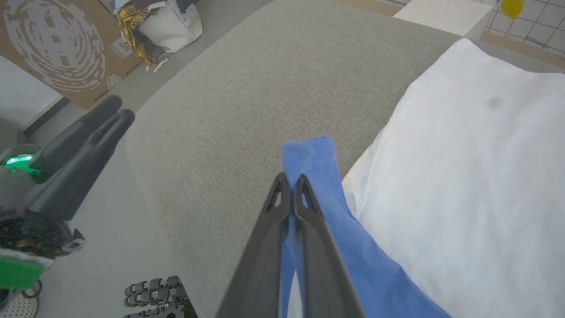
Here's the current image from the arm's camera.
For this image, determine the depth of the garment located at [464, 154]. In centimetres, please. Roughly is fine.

19 centimeters

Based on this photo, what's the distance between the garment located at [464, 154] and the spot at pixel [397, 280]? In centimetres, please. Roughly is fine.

13 centimeters

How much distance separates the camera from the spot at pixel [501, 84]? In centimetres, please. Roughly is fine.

21 centimeters

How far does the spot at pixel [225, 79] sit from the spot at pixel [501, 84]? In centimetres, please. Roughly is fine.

35 centimeters

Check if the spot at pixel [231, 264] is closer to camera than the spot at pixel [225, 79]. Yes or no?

yes

